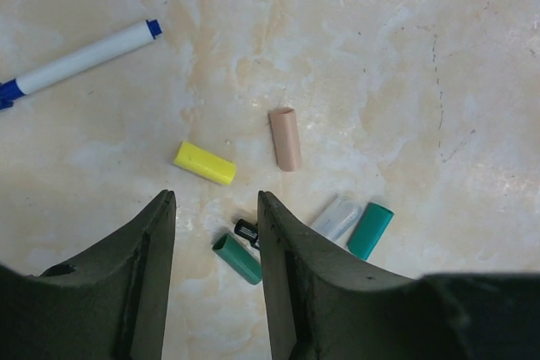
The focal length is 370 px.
Do I correct left or right to get aligned with the pale grey cap at 336,218?
right
Do I correct left or right to get aligned with the small black cap at 246,230?
right
Do I correct left or right to get aligned with the blue-ended white pen?
left
Do I correct left or right to get aligned with the peach cap at 285,139?
right
Do I correct left or right to get aligned with the teal cap at 370,230?
right
Do I correct left or right to get aligned with the green cap at 237,258?
right
